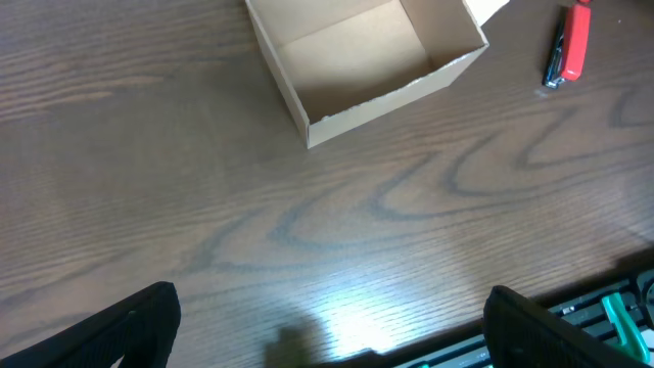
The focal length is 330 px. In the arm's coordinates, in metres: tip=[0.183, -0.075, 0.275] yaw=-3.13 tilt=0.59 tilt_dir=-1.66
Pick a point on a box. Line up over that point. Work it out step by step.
Box: at (362, 55)
Going straight down, the gripper lands at: (311, 247)
Gap right in the picture ≈ 0.059 m
Gap up in the picture ≈ 0.232 m
Picture right, in the arm's axes = (cos(yaw), sin(yaw)) = (cos(-3.13), sin(-3.13)) = (-1.000, -0.012)
Picture up, in the arm's axes = (-sin(yaw), cos(yaw)) = (0.012, -1.000)
Move = gap right × picture right + gap up × picture up = 0.059 × (-1.000, -0.012) + 0.232 × (0.012, -1.000) = (-0.056, -0.233) m
Target = tip + move = (0.183, -0.075) + (-0.056, -0.233) = (0.127, -0.308) m
Distance to move = √((-0.056)² + (-0.233)²) = 0.240 m
Lined up before the move (within 0.02 m)? 0.240 ≥ 0.02, so no
